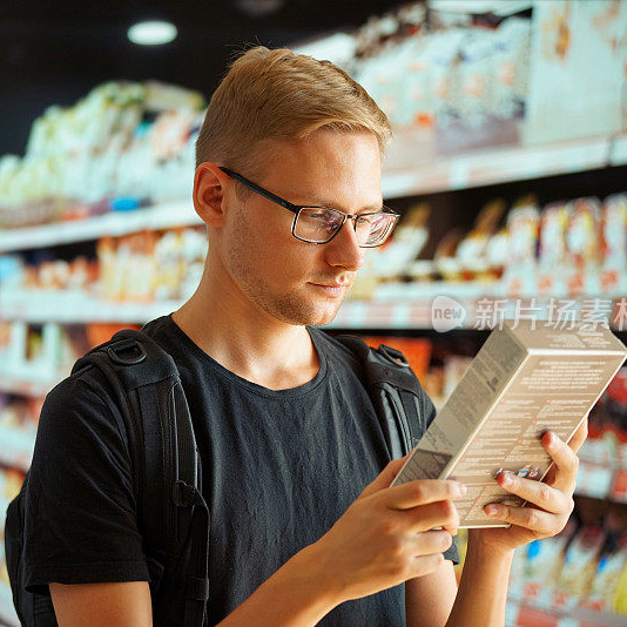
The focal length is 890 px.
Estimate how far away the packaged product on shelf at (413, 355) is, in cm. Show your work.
Endpoints: (363, 336), (425, 380)
Actual size ≈ 25.2 cm
Apparent size = √((425 - 363)² + (380 - 336)²) = 76 px
Distance from the camera = focal length · actual size / apparent size = 890 · 25.2 / 76 = 295.1 cm
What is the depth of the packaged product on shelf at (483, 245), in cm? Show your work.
Endpoints: (491, 201), (488, 280)
Actual size ≈ 24.6 cm
Apparent size = √((491 - 488)² + (280 - 201)²) = 79 px
Distance from the camera = focal length · actual size / apparent size = 890 · 24.6 / 79 = 277.1 cm
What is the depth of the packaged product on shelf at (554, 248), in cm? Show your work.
Endpoints: (554, 203), (549, 295)
Actual size ≈ 25.4 cm
Apparent size = √((554 - 549)² + (295 - 203)²) = 92 px
Distance from the camera = focal length · actual size / apparent size = 890 · 25.4 / 92 = 245.7 cm
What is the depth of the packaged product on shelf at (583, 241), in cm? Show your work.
Endpoints: (584, 198), (581, 294)
Actual size ≈ 25.8 cm
Apparent size = √((584 - 581)² + (294 - 198)²) = 96 px
Distance from the camera = focal length · actual size / apparent size = 890 · 25.8 / 96 = 239.2 cm
